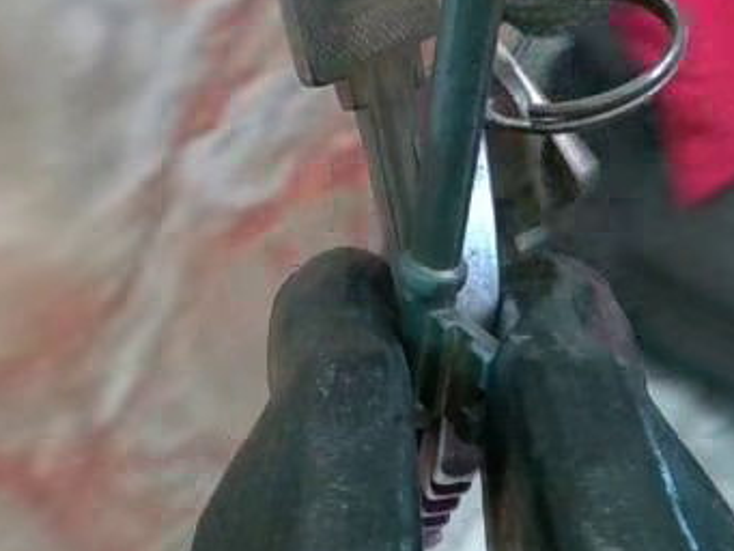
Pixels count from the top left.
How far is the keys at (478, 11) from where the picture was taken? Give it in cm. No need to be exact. It's 8 cm away.
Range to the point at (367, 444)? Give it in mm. 64 mm or so.
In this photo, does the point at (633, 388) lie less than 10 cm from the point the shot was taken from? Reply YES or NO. YES
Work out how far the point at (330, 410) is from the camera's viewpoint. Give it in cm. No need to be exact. 7 cm or so.
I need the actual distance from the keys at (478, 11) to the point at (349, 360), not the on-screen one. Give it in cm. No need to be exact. approx 3 cm
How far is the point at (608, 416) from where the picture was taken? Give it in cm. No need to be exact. It's about 7 cm away.
